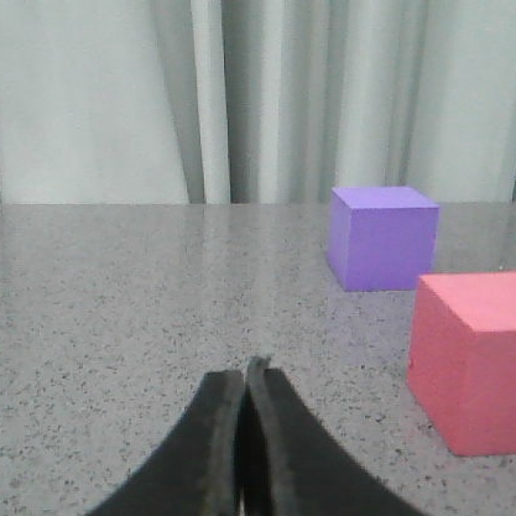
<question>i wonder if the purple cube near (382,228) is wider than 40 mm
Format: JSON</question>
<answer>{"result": true}</answer>
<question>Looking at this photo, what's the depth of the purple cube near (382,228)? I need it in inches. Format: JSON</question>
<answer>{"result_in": 16.2}</answer>
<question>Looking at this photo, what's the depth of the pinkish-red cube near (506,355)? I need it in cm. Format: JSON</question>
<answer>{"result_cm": 24.3}</answer>
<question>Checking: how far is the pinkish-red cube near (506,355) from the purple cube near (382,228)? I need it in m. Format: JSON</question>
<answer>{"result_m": 0.180}</answer>
